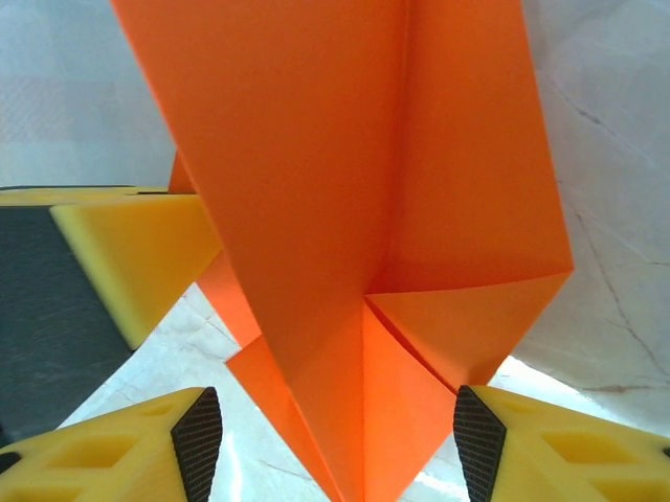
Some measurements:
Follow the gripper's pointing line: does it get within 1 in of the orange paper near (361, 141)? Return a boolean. False
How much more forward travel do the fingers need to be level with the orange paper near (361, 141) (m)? 0.028 m.
